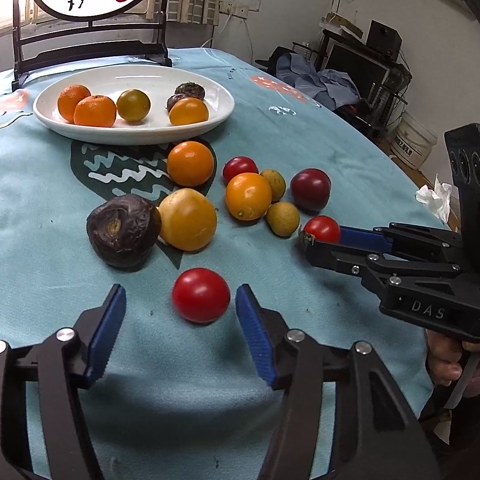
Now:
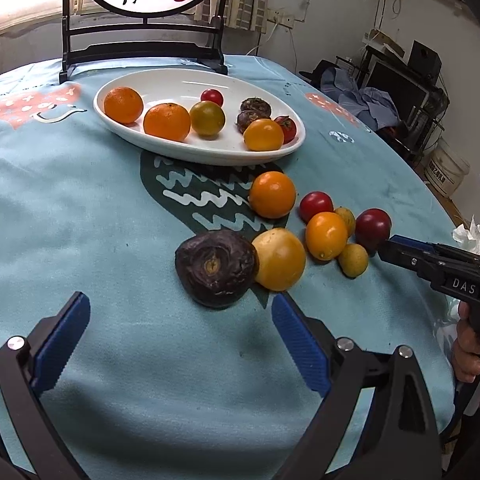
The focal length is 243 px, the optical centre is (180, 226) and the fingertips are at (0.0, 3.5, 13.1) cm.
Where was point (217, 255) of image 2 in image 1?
[119, 217]
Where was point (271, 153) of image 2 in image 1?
[191, 126]
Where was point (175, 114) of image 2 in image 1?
[99, 104]
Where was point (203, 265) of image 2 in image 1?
[107, 227]
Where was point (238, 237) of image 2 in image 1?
[141, 200]
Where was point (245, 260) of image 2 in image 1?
[141, 217]
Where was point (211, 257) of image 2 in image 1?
[114, 219]
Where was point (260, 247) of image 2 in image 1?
[163, 207]
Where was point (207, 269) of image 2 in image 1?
[110, 230]
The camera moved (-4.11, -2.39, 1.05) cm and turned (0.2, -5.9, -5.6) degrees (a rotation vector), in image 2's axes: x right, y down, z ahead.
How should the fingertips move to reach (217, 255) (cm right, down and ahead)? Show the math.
Same point in image 1: (119, 217)
Lens distortion: small
Without the rotation = (119, 217) rotated by (-0.2, 5.9, 5.6) degrees = (146, 213)
Disparity in x = 146 − 217 = -71 px
Pixels from centre = 146 − 180 = -34 px
Depth = (focal length × move right − pixels from centre × move ahead) / disparity = (243 × (-4.11) − (-34) × 1.05) / (-71) = (-998.73 − (-35.7)) / (-71) = -963.03 / (-71) = 13.6 cm
Right of the camera = (x − centre x) × depth / focal length = (217 − 180) × 13.6 / 243 = 2.1 cm
Down from the camera = (y − centre y) × depth / focal length = (255 − 226) × 13.6 / 243 = 1.6 cm
From the fingertips = (right, down, depth) − fingertips = (2.1, 1.6, 13.6) − (0.0, 3.5, 13.1) = (2.1, -1.9, 0.5) cm
If I closed now, would that point be between the fingertips? maybe
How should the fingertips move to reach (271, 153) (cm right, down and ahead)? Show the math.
Same point in image 1: (191, 126)
Lens distortion: too large to triangulate
Estimated depth ≈ 19.3 cm
Right of the camera ≈ 7.9 cm
Down from the camera ≈ -6.3 cm
From the fingertips = (right, down, depth) − fingertips = (7.9, -6.3, 19.3) − (0.0, 3.5, 13.1) = (7.9, -9.8, 6.2) cm
If I closed now, would that point be between the fingertips? no
